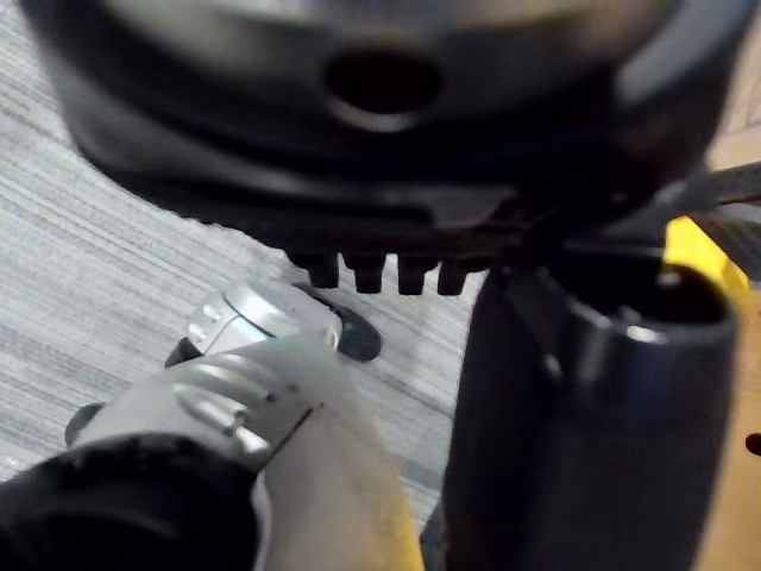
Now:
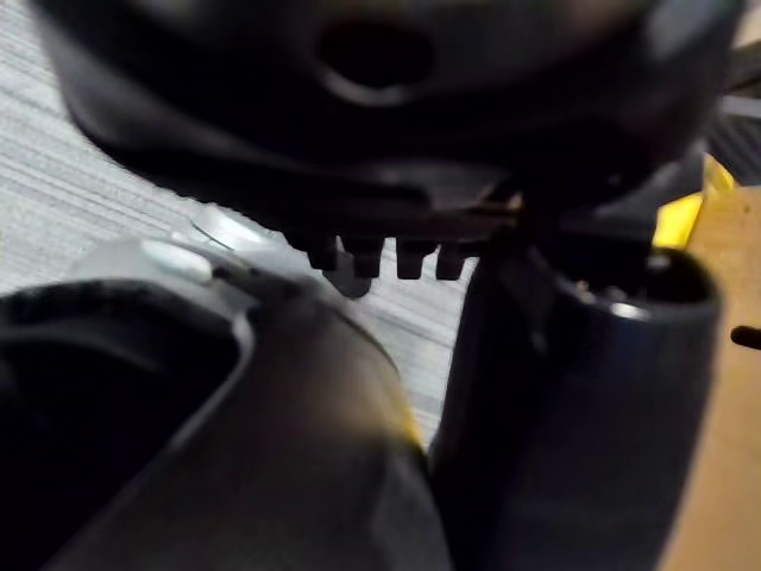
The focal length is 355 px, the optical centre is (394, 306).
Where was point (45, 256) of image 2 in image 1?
[74, 298]
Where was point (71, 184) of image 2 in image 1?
[111, 234]
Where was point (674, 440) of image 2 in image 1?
on the gripper
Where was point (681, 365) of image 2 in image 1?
on the gripper
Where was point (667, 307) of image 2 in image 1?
on the gripper
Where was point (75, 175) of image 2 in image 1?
[115, 226]
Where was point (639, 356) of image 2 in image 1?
on the gripper
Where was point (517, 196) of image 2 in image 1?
on the gripper
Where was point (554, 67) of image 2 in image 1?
on the gripper
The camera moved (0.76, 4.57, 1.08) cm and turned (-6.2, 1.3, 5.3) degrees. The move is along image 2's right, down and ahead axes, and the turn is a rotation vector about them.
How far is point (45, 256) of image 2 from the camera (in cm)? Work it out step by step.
Same point in image 1: (74, 298)
Lens distortion: small
With the camera's turn undone = (74, 298) rotated by (6.2, -1.3, -5.3) degrees = (57, 290)
Disparity in y = 290 - 256 = 34 px
Pixels from centre = 290 - 306 = -16 px
Depth = (focal length * move down - pixels from centre * move ahead) / disparity = (355 * 4.57 - (-16) * 1.08) / 34 = (1622.35 - (-17.28)) / 34 = 1639.63 / 34 = 48.2 cm
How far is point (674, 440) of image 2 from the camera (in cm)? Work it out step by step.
Same point in image 1: it moves with the camera, so can't triangulate
Depth by eye ~ 5.4 cm
